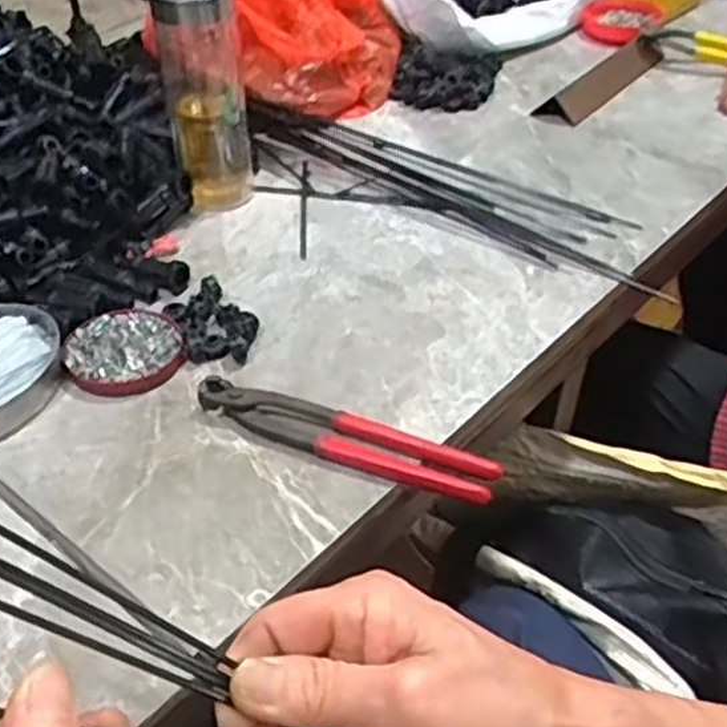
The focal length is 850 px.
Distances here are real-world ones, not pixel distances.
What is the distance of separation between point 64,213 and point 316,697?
1.713 ft

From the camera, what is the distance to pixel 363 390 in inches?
22.95

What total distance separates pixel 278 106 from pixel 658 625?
57.5cm

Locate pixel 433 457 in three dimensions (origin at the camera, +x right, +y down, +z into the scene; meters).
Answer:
(0.044, 0.059, 0.529)

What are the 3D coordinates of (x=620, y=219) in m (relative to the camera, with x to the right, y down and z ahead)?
(0.216, -0.119, 0.732)

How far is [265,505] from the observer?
0.506 metres

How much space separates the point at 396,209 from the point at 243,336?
0.220m

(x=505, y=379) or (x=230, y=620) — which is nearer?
(x=230, y=620)

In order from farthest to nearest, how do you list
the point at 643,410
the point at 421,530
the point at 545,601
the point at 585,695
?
the point at 643,410, the point at 421,530, the point at 545,601, the point at 585,695

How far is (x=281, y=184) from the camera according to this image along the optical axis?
787mm

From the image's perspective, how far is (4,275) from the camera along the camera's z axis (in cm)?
64.7

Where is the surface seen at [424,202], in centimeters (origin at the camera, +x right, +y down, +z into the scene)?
(5.3, -13.8, 75.4)

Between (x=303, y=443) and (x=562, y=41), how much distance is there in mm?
703

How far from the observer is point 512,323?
637 millimetres

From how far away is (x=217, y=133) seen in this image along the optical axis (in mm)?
745

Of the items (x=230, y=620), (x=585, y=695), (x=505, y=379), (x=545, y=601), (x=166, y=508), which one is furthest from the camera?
(x=545, y=601)

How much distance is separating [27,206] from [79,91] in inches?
7.59

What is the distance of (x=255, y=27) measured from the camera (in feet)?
2.755

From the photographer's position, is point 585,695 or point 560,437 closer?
point 585,695

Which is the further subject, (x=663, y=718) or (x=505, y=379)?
(x=505, y=379)

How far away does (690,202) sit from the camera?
0.755m

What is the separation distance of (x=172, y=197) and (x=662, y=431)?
1.684 feet

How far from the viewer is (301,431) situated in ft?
1.781
